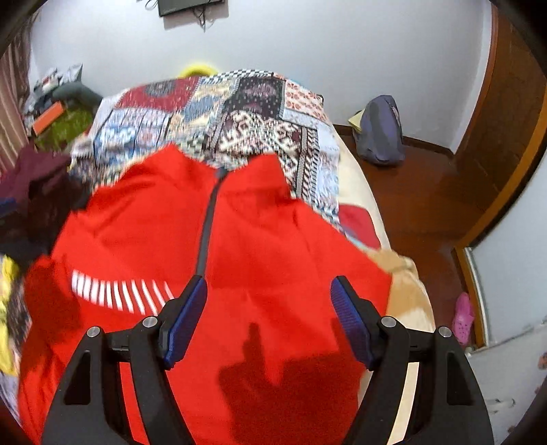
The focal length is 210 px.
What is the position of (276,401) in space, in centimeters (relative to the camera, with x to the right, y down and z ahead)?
(1.0, 16.1, 14.4)

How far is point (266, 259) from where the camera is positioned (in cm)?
23.1

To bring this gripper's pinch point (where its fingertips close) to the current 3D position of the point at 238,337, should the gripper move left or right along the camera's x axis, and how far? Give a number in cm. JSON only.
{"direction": "left", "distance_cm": 2.9}

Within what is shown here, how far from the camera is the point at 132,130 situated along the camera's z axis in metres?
0.46

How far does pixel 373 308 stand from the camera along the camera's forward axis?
78 millimetres

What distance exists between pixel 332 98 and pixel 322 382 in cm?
151.7

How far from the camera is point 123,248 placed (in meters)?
0.23

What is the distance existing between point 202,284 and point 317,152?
38.9cm

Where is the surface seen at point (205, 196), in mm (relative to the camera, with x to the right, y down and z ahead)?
(-83, -42, 280)

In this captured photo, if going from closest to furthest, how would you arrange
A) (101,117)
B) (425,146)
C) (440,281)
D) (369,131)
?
(101,117) < (440,281) < (369,131) < (425,146)

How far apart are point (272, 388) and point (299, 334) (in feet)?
0.20

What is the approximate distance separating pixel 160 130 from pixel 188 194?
35.5 cm

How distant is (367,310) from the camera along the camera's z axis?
3.02 inches

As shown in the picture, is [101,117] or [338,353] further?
[101,117]

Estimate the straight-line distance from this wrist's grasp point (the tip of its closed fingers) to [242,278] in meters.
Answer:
0.10

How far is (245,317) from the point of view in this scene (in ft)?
0.66

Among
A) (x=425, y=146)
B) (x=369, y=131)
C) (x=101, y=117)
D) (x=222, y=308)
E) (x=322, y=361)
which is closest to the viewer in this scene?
(x=322, y=361)

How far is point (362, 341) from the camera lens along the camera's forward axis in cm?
6.6

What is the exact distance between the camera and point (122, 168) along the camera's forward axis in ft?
1.12

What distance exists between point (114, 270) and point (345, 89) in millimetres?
1524

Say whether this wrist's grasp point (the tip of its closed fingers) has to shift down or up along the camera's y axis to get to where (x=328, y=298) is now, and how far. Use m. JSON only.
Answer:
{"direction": "down", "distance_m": 0.037}

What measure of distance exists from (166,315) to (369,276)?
0.23 meters

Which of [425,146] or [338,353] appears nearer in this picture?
[338,353]

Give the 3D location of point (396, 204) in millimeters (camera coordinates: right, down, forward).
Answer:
(718, -121, 992)

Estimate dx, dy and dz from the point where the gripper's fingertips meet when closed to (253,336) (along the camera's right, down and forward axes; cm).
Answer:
(-1.4, 7.2, 5.9)

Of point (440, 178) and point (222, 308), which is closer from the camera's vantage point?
point (222, 308)

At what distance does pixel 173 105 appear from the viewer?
1.712 ft
